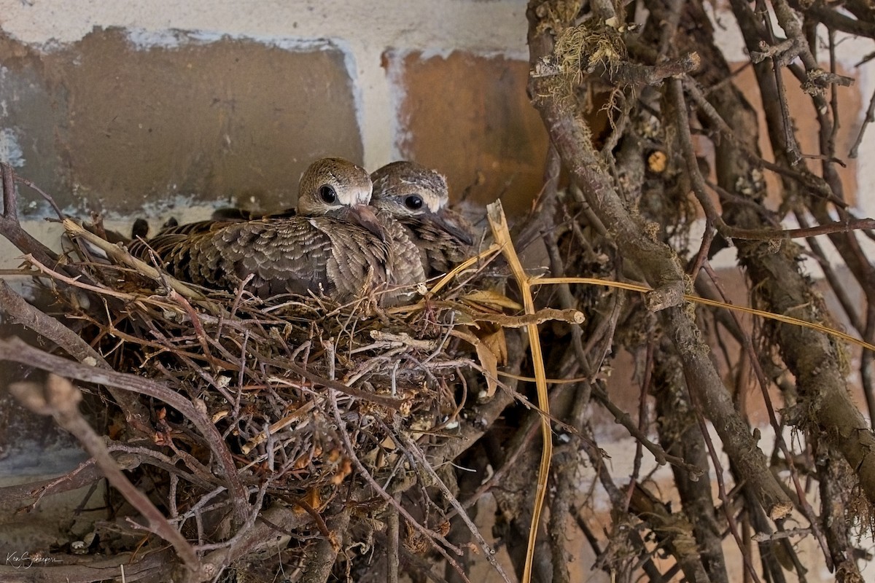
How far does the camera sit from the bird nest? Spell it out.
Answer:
six hundred thirty millimetres
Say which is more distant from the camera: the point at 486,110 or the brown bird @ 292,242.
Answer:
the point at 486,110
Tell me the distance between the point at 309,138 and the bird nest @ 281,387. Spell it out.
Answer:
two hundred forty-three millimetres
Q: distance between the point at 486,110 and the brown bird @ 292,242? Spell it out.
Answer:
two hundred thirty-one millimetres
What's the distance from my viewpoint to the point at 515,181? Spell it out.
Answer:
eight hundred seventy-six millimetres
